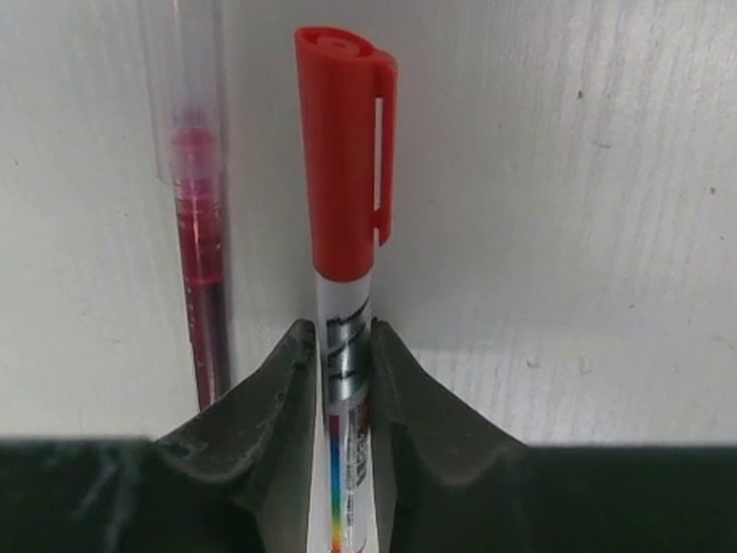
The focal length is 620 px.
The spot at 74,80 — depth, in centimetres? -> Approximately 13.1 centimeters
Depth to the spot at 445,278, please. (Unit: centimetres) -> Approximately 14.2 centimeters
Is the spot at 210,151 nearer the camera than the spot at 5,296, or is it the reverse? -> The spot at 210,151
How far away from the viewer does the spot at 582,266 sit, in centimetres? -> Approximately 13.6 centimeters
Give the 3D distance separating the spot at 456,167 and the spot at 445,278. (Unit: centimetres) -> Approximately 2.7 centimeters
